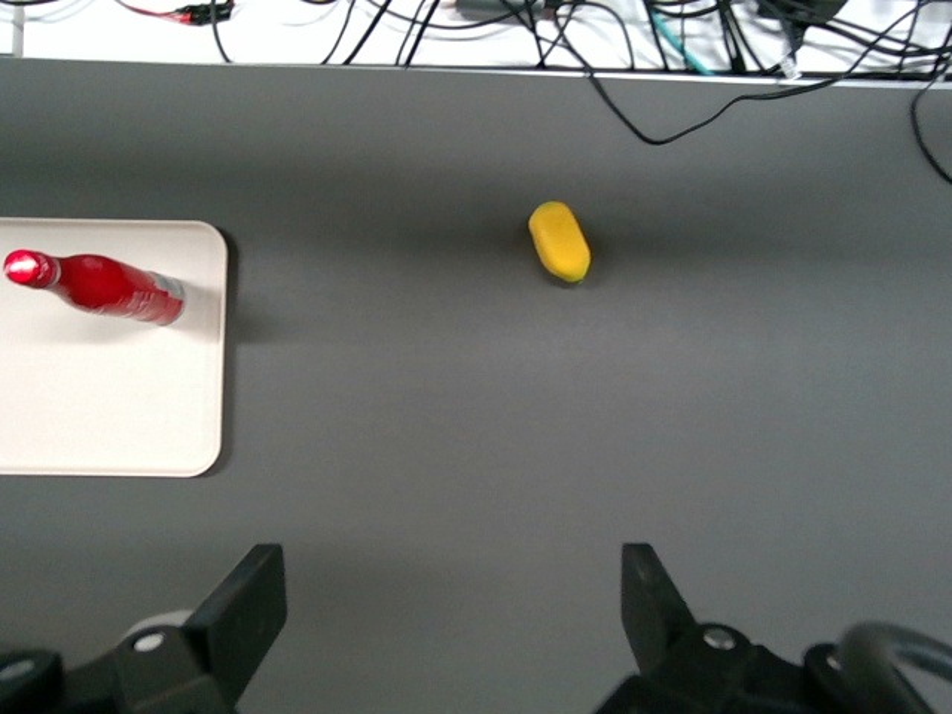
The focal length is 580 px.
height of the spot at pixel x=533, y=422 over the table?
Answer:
0.000 m
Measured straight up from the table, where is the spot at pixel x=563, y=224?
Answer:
0.047 m
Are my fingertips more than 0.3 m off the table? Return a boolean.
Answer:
true
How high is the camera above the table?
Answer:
0.608 m
